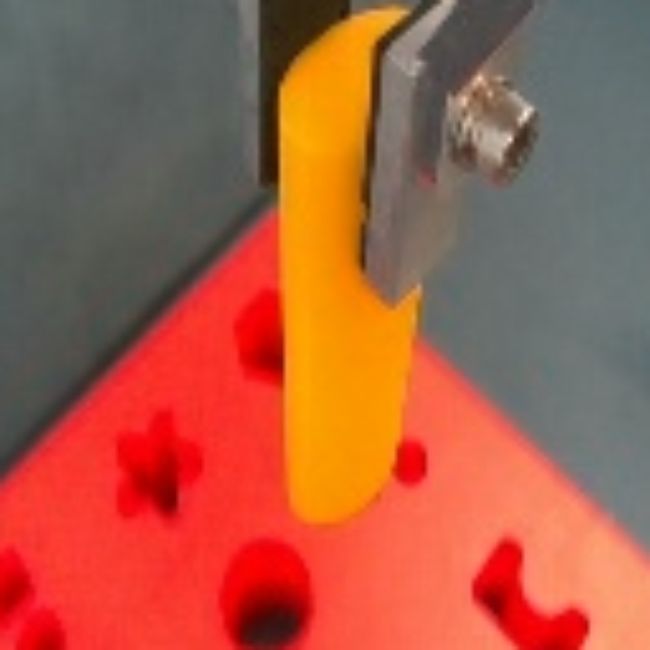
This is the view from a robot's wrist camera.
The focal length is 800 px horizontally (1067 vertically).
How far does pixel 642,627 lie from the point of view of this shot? Roughly 30.4 centimeters.
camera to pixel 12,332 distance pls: Roughly 38.8 centimeters.
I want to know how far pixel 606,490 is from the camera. Roughly 38.6 centimeters.
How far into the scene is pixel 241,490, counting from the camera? Roughly 33.0 centimeters.
